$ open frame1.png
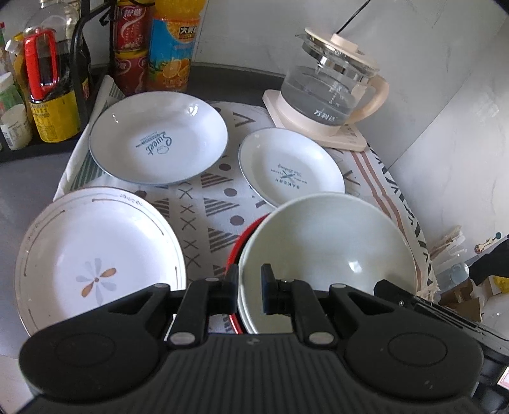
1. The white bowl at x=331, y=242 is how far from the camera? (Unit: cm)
approx. 21.6 centimeters
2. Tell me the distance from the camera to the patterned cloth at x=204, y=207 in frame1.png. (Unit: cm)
approx. 29.0 centimeters
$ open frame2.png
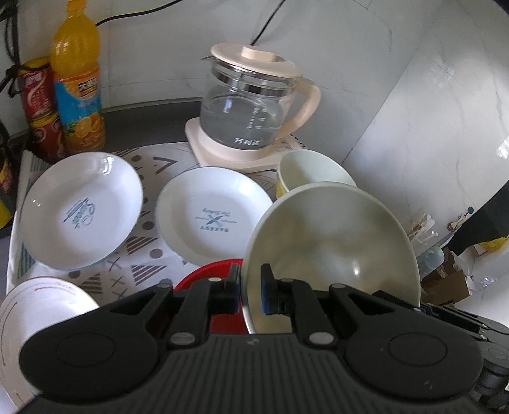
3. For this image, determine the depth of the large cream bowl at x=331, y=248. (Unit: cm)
approx. 19.8 centimeters
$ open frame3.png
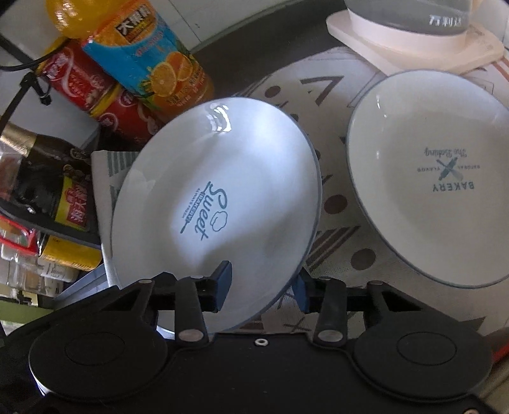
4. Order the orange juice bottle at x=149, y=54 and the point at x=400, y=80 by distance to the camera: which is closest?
the point at x=400, y=80
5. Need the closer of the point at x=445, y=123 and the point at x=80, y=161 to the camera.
the point at x=445, y=123
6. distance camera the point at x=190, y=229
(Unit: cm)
approx. 20.8 centimeters
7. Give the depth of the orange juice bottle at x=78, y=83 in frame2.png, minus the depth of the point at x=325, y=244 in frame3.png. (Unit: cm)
6.9 centimeters
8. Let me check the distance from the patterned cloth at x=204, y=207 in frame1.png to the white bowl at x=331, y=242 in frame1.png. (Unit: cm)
approx. 15.8 centimeters
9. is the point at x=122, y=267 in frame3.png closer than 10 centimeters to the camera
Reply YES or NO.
NO
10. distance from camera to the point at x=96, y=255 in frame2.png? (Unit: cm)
approx. 26.0 centimeters
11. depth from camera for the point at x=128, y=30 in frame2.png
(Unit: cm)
approx. 26.6 centimeters
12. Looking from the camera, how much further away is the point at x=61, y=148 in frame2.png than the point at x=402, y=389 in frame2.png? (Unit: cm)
approx. 27.7 centimeters
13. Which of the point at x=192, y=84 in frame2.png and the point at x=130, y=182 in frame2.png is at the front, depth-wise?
the point at x=130, y=182 in frame2.png
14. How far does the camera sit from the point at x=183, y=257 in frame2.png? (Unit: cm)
approx. 28.1 centimeters
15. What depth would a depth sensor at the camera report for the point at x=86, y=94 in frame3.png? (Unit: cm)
approx. 18.6 centimeters
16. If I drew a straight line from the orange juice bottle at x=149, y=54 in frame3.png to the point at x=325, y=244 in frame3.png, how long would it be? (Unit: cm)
approx. 22.5 centimeters
